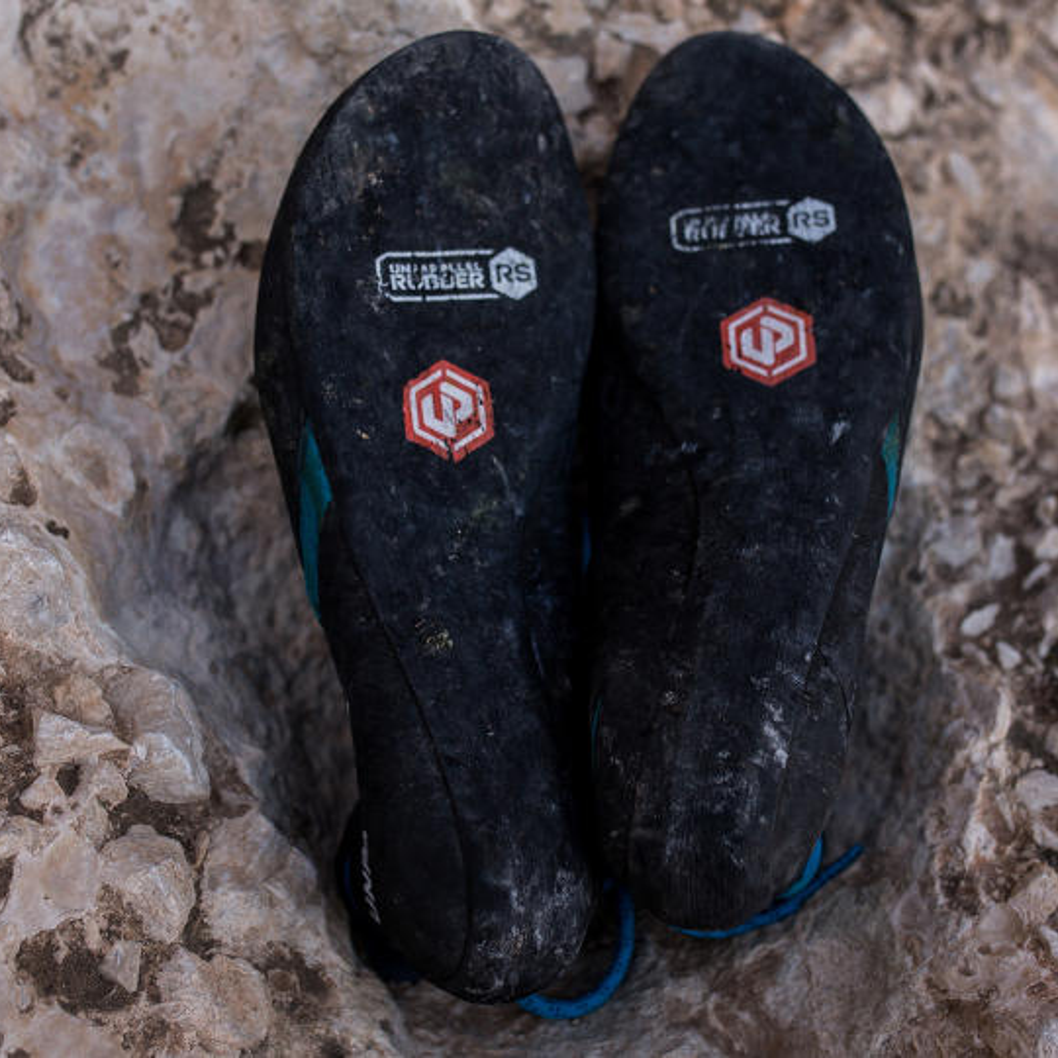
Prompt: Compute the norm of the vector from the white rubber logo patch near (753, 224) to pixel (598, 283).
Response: Close to 5 cm.

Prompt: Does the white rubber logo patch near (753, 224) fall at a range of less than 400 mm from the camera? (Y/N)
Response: N.

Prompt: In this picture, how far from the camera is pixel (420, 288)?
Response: About 48 cm from the camera.

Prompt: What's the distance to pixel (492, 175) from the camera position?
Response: I'd estimate 49 cm.

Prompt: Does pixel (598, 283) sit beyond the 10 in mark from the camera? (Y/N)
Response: Y.

